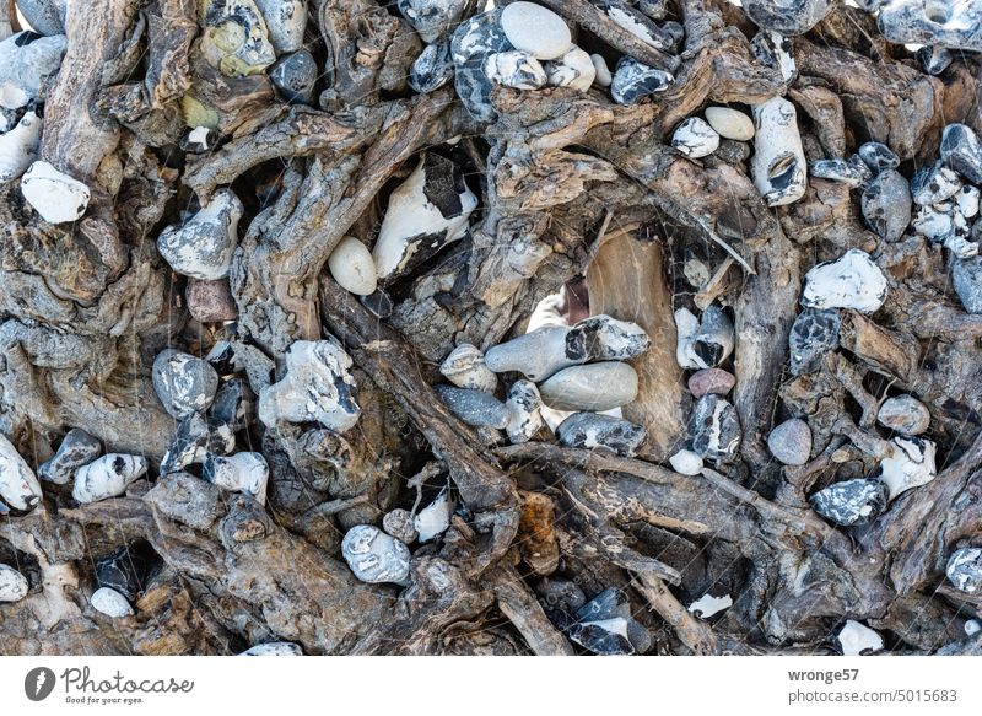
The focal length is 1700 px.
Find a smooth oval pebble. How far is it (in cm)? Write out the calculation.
Location: (591, 387)
Endpoints: (541, 393), (636, 381)
Size in pixels = sqrt((636 - 541)^2 + (393 - 381)^2) = 96 px
Physical size ≈ 6.2 cm
Depth = focal length * physical size / size in pixels = 1700 * 6.2 / 96 = 109.8 cm
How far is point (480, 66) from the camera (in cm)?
103.4
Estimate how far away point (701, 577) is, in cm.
114.9
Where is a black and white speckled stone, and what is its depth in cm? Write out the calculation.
Location: (602, 434)
Endpoints: (557, 428), (643, 440)
Size in pixels = sqrt((643 - 557)^2 + (440 - 428)^2) = 87 px
Physical size ≈ 5.7 cm
Depth = focal length * physical size / size in pixels = 1700 * 5.7 / 87 = 111.4 cm
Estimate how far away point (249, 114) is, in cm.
105.2
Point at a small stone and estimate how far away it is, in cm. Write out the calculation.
Location: (422, 216)
Endpoints: (379, 279), (457, 166)
Size in pixels = sqrt((457 - 379)^2 + (279 - 166)^2) = 137 px
Physical size ≈ 8.8 cm
Depth = focal length * physical size / size in pixels = 1700 * 8.8 / 137 = 109.2 cm
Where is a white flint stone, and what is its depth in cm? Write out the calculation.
Location: (778, 154)
Endpoints: (773, 97), (782, 205)
Size in pixels = sqrt((782 - 773)^2 + (205 - 97)^2) = 108 px
Physical size ≈ 6.8 cm
Depth = focal length * physical size / size in pixels = 1700 * 6.8 / 108 = 107.0 cm
